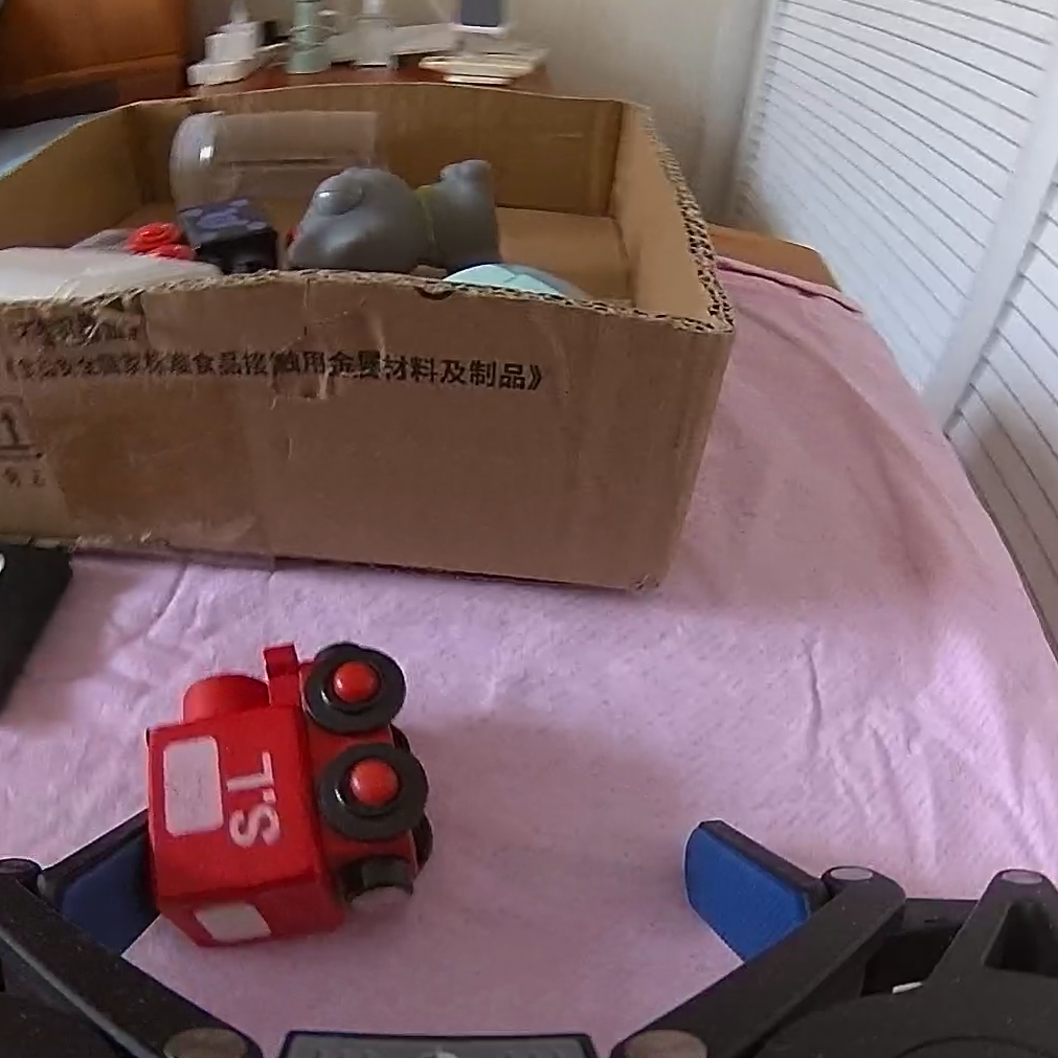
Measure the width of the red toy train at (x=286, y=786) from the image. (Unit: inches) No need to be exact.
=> 2 in
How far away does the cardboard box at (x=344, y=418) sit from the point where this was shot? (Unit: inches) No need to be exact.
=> 6 in
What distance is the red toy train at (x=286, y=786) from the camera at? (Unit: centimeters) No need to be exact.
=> 13 cm
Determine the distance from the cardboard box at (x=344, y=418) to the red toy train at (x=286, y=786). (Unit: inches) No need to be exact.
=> 3 in
